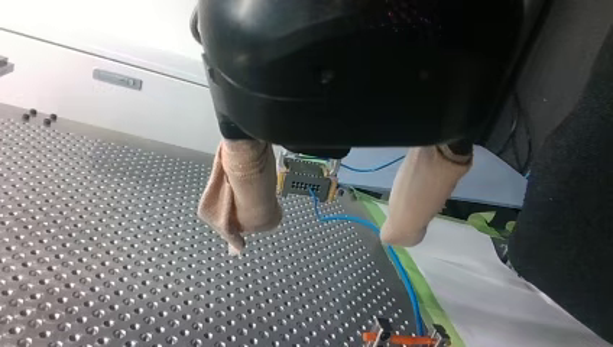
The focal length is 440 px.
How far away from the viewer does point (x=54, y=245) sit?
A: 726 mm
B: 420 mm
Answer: B
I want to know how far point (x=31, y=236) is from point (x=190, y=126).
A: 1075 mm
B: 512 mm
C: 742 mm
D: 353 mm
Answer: C
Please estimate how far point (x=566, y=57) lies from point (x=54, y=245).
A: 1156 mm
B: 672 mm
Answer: A
